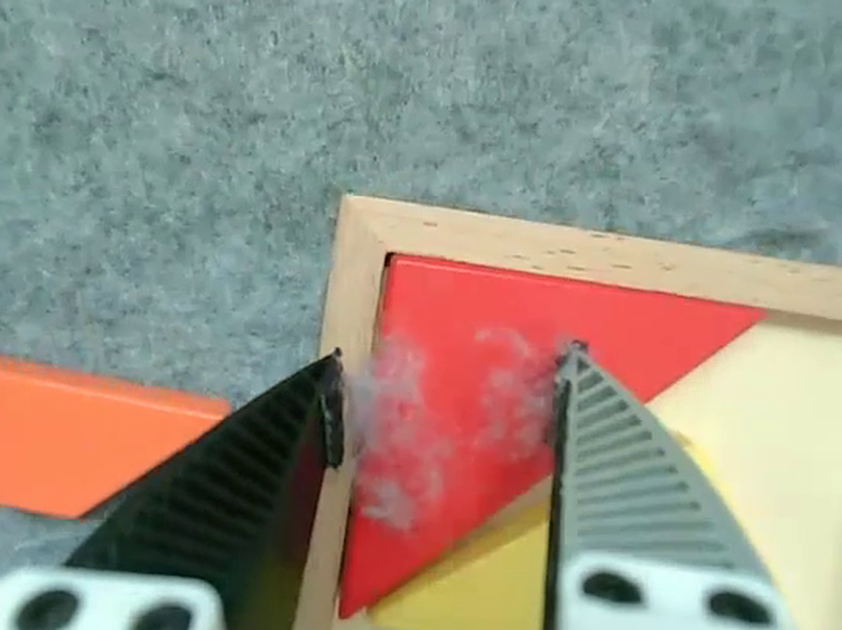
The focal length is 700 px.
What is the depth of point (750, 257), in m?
0.136
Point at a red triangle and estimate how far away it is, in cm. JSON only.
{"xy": [550, 341], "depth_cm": 13.0}
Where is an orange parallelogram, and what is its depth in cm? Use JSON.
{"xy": [38, 419], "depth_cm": 12.8}
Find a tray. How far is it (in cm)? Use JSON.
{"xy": [360, 279], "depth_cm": 13.4}
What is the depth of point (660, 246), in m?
0.135
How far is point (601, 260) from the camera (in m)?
0.135
